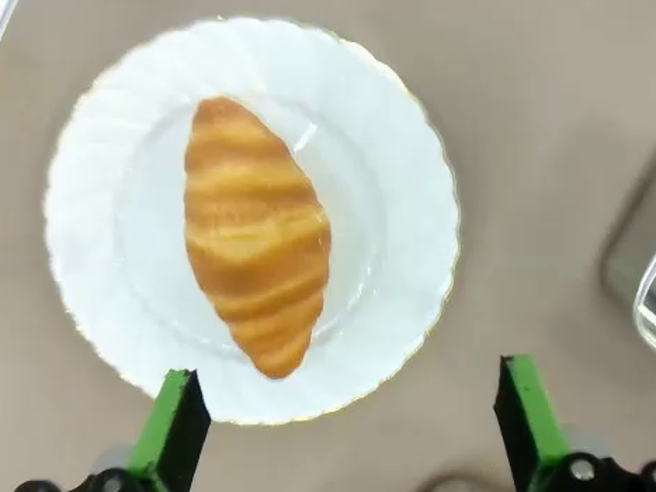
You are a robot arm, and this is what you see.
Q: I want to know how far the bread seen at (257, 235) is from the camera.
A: approximately 225 millimetres
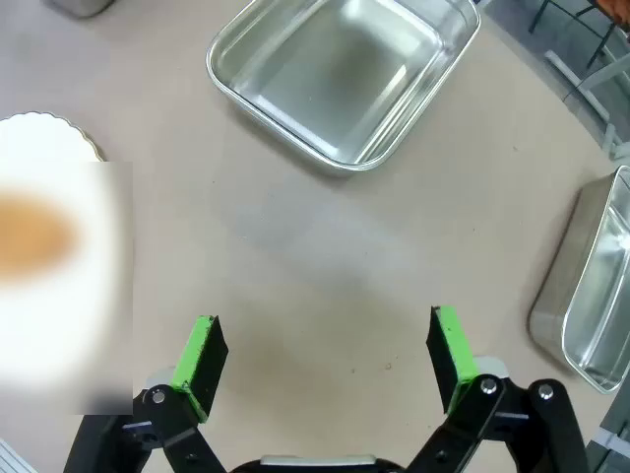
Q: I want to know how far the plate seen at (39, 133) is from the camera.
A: approximately 208 millimetres
